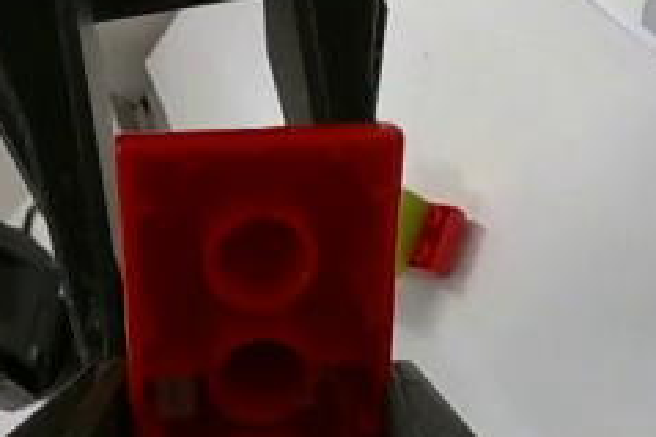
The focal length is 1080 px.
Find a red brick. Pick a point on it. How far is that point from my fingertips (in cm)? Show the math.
Where the fingertips would meet: at (256, 381), depth ≈ 14.9 cm
Red brick: at (253, 347), depth ≈ 12.6 cm
Ahead = object depth − fingertip depth = 12.6 − 14.9 = -2.3 cm
Right of the fingertips ≈ 0.1 cm
Down from the fingertips ≈ -0.7 cm
Straight-line distance = √(ahead² + right² + down²) = √((-2.3)² + 0.1² + (-0.7)²) = 2.4 cm
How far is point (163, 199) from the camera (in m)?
0.116
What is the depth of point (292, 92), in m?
0.165
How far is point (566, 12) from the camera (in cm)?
49.5
